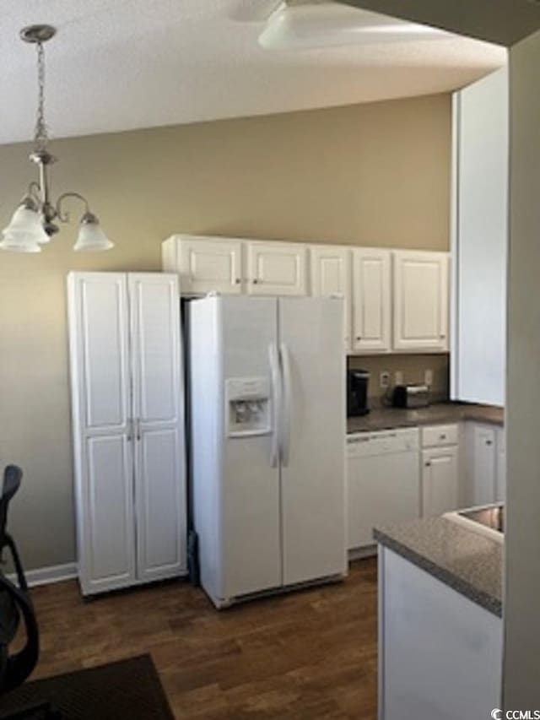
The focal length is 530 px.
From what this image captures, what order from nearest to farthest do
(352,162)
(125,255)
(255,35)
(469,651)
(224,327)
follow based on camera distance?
(469,651) < (255,35) < (224,327) < (125,255) < (352,162)

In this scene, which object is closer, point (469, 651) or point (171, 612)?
point (469, 651)

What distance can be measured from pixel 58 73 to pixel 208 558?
258 cm

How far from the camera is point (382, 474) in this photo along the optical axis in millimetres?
3604

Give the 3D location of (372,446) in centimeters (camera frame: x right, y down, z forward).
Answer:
(68, 58, 356)

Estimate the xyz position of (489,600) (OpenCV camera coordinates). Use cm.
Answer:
(52, 56, 125)

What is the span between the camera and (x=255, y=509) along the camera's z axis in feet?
9.94

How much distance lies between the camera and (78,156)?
10.8ft

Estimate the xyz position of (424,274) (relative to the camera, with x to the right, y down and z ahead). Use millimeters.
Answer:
(1210, -666, 4172)

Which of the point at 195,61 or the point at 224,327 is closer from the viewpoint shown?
the point at 195,61

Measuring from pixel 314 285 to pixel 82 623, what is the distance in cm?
250

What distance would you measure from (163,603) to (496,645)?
2.25 m

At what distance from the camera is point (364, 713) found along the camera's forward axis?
85.1 inches

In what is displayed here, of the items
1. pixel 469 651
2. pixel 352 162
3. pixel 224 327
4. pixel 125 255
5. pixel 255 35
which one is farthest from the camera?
pixel 352 162

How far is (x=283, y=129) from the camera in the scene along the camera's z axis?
3908mm

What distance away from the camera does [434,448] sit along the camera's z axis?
12.4 ft

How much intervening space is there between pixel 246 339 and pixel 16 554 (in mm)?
1516

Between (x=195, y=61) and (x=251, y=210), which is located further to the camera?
(x=251, y=210)

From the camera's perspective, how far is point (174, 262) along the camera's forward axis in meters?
3.32

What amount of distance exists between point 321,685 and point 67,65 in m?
2.86

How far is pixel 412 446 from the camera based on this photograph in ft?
12.1

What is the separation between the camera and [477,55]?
3.13m

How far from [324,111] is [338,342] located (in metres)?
1.96
